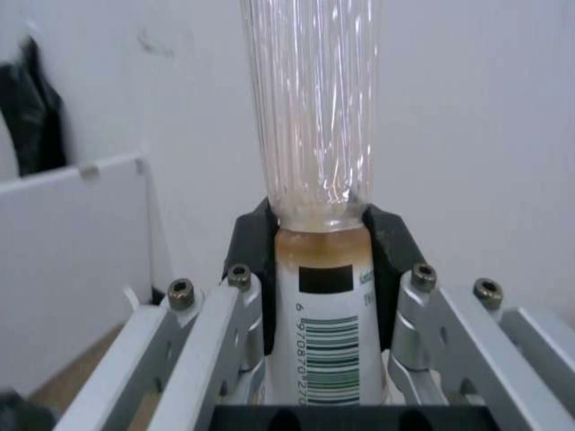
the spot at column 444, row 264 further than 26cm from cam Yes
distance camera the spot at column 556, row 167 The depth is 51.0cm.
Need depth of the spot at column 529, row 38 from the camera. It's about 48.6cm away.
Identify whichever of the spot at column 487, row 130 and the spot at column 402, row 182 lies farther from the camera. Looks like the spot at column 402, row 182.
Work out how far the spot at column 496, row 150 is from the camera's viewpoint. Around 54.2cm.
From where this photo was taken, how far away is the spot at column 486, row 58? It's 51.6cm away.
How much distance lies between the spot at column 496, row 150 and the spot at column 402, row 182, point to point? My estimate is 17.1cm.
